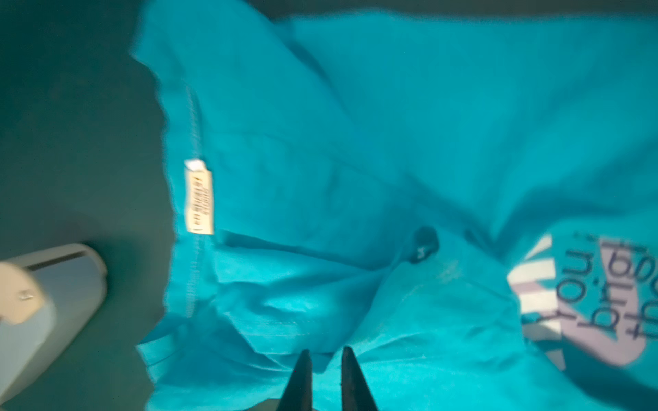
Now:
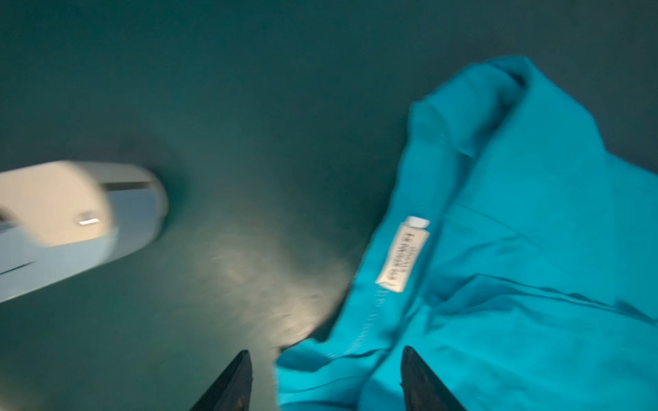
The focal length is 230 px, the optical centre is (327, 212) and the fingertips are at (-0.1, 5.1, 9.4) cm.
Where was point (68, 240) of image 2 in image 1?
[24, 316]
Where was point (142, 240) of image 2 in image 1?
[93, 298]
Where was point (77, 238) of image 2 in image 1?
[28, 312]
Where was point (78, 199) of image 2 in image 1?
[15, 282]
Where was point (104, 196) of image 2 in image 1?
[28, 275]
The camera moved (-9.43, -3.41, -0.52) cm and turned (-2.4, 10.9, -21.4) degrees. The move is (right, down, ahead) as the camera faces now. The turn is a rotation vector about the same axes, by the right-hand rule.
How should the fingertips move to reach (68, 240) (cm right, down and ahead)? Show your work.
In image 1: (24, 316)
Lens distortion: small
Without the rotation = (24, 316) rotated by (2.4, -10.9, 21.4) degrees = (-160, 172)
Disparity in x = -160 − 68 = -228 px
Pixels from centre = -160 − 327 = -487 px
Depth = (focal length × move right − pixels from centre × move ahead) ÷ disparity = (230 × (-9.43) − (-487) × (-0.52)) ÷ (-228) = (-2168.9 − 253.24) ÷ (-228) = -2422.14 ÷ (-228) = 10.6 cm
Right of the camera = (x − centre x) × depth ÷ focal length = (68 − 327) × 10.6 ÷ 230 = -11.9 cm
Down from the camera = (y − centre y) × depth ÷ focal length = (240 − 212) × 10.6 ÷ 230 = 1.3 cm
Offset = (right, down, depth) − fingertips = (-11.9, 1.3, 10.6) − (-0.1, 5.1, 9.4) = (-11.8, -3.8, 1.2) cm
Between the fingers? no
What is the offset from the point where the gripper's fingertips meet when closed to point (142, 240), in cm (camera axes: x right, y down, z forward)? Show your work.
In image 1: (93, 298)
Lens distortion: small
Without the rotation = (93, 298) rotated by (2.4, -10.9, 21.4) degrees = (-36, 185)
Disparity in x = -36 − 142 = -178 px
Pixels from centre = -36 − 327 = -363 px
Depth = (focal length × move right − pixels from centre × move ahead) ÷ disparity = (230 × (-9.43) − (-363) × (-0.52)) ÷ (-178) = (-2168.9 − 188.76) ÷ (-178) = -2357.66 ÷ (-178) = 13.2 cm
Right of the camera = (x − centre x) × depth ÷ focal length = (142 − 327) × 13.2 ÷ 230 = -10.6 cm
Down from the camera = (y − centre y) × depth ÷ focal length = (240 − 212) × 13.2 ÷ 230 = 1.6 cm
Offset = (right, down, depth) − fingertips = (-10.6, 1.6, 13.2) − (-0.1, 5.1, 9.4) = (-10.5, -3.5, 3.8) cm
Between the fingers? no
